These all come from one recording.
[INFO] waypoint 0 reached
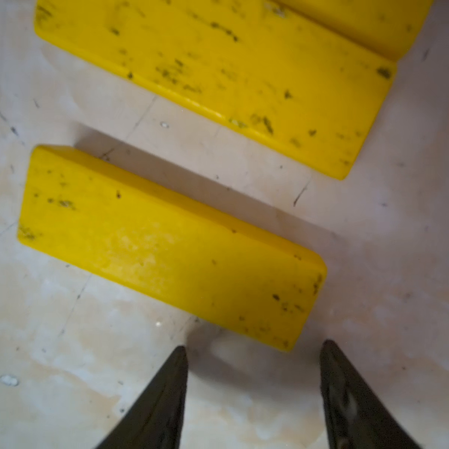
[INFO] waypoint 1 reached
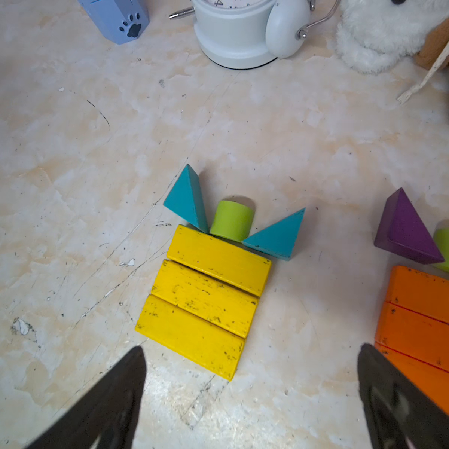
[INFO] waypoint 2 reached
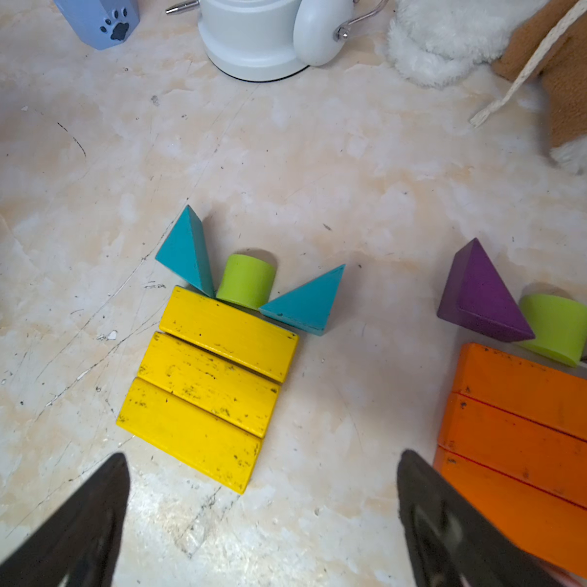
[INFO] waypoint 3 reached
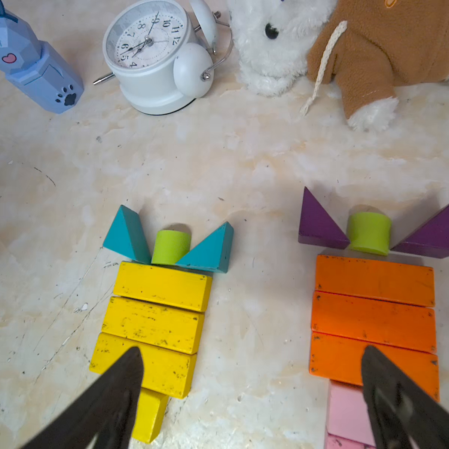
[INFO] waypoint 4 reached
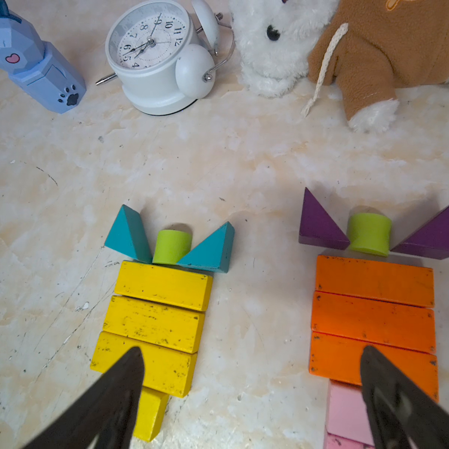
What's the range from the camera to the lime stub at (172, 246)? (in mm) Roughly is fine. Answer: 242 millimeters
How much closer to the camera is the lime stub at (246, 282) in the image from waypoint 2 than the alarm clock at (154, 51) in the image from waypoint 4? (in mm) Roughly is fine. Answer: 64 millimeters
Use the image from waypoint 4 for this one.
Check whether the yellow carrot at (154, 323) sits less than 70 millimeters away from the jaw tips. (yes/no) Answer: no
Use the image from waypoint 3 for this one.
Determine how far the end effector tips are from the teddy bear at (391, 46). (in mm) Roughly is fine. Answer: 256 millimeters
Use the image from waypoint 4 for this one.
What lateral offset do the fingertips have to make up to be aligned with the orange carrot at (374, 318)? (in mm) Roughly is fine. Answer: 98 millimeters to the right
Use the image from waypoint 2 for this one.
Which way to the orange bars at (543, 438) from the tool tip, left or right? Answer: right
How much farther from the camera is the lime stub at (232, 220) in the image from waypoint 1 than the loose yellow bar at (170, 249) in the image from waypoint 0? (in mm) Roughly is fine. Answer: 143 millimeters
